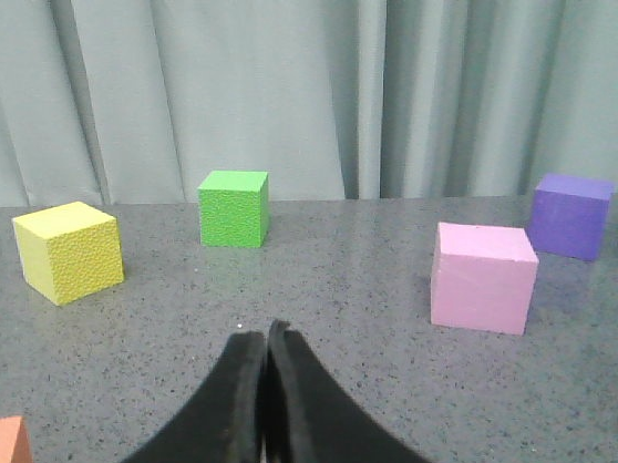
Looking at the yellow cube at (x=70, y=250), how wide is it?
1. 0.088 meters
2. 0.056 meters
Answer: 1
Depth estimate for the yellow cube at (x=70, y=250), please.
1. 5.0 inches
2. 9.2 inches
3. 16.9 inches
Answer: 3
